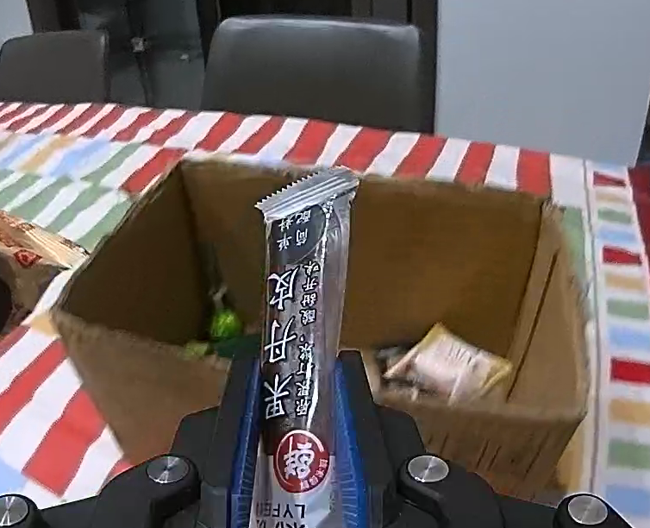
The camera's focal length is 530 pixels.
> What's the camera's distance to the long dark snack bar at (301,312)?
About 119 millimeters
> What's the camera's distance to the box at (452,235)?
About 305 millimeters
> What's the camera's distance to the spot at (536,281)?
About 290 millimeters
